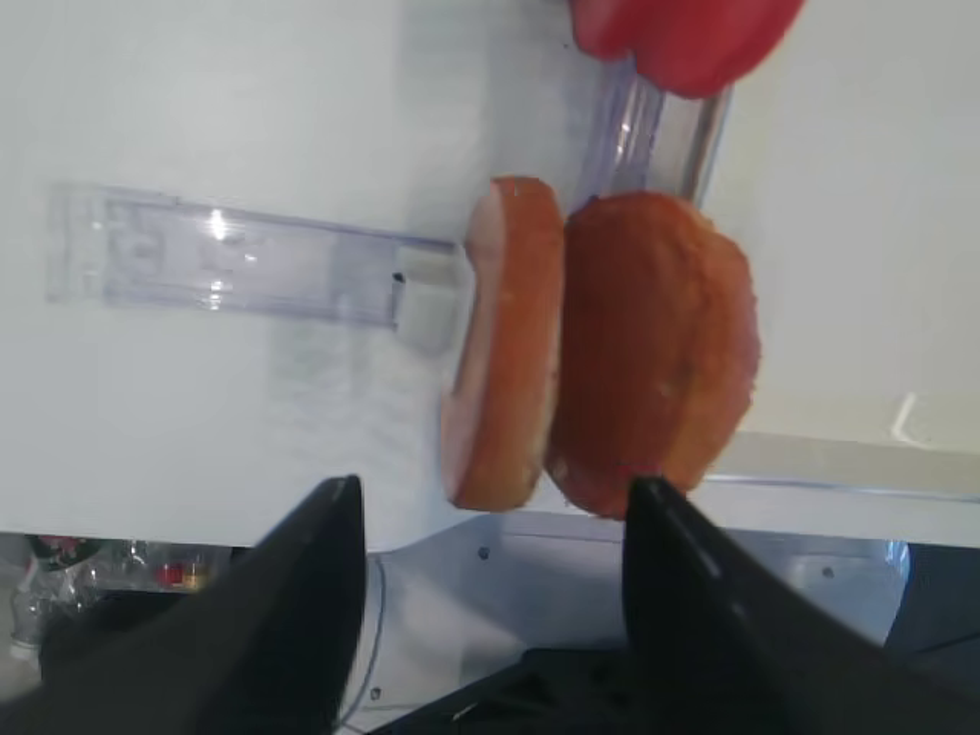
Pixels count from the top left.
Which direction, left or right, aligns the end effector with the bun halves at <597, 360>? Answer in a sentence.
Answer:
To bring the tool in line with the bun halves at <597, 360>, nudge it right.
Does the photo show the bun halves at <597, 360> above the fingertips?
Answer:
Yes.
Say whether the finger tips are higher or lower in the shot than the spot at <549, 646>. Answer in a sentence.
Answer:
In the shot, the finger tips appear higher than the spot at <549, 646>.
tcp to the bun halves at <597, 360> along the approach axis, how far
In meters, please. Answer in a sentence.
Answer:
Depth-wise, along the approach, the bun halves at <597, 360> lies in front of the fingers by 0.095 meters.
